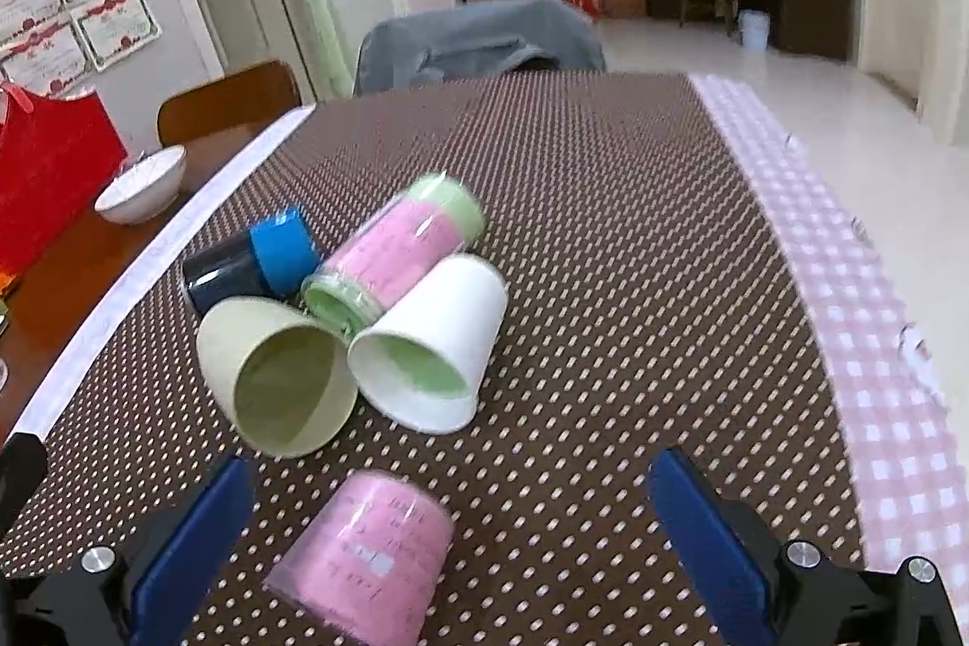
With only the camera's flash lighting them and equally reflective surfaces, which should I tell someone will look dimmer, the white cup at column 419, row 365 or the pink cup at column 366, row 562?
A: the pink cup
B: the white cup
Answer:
B: the white cup
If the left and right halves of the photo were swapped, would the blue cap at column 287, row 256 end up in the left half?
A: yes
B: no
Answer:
B: no
